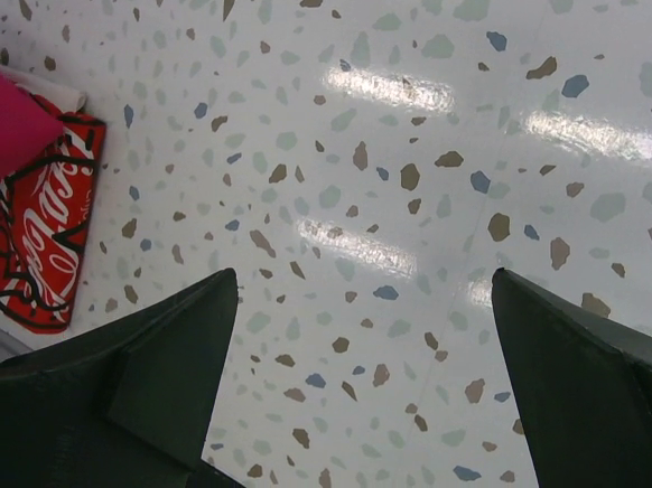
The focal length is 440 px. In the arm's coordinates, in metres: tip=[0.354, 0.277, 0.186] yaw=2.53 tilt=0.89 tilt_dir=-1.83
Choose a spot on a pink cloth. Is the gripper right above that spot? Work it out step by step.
Pink cloth: at (28, 129)
Spot straight below the gripper: (462, 238)
Error right in the image: about -0.368 m
Error up in the image: about 0.090 m
Image right, in the arm's axes = (cos(yaw), sin(yaw)) = (cos(2.53), sin(2.53)) = (-0.819, 0.574)
Image up, in the arm's axes = (-sin(yaw), cos(yaw)) = (-0.574, -0.819)
Move = error right * image right + error up * image up = -0.368 * (-0.819, 0.574) + 0.090 * (-0.574, -0.819) = (0.250, -0.285) m
Target = tip + move = (0.354, 0.277) + (0.250, -0.285) = (0.604, -0.008) m
Distance to move = sqrt(0.250^2 + (-0.285)^2) = 0.379 m
Lined up (within 0.02 m)? 0.379 >= 0.02, so no
